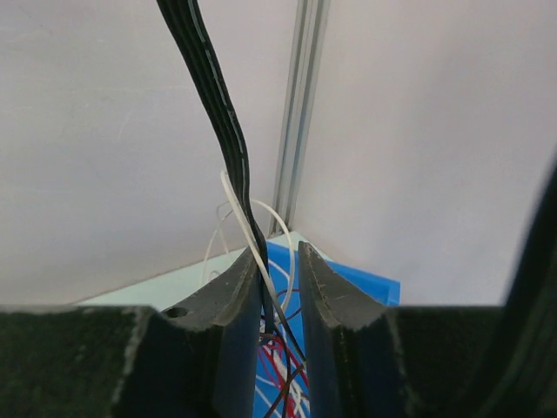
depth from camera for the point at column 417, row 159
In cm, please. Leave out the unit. 40.2
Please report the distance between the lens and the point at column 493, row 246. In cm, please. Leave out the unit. 35.4
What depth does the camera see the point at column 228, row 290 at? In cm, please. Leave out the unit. 9.2
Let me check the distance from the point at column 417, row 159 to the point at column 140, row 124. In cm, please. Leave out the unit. 33.1
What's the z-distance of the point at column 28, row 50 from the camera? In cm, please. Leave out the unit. 31.2
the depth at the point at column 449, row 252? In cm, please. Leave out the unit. 39.4
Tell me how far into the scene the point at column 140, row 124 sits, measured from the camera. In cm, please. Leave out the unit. 40.3
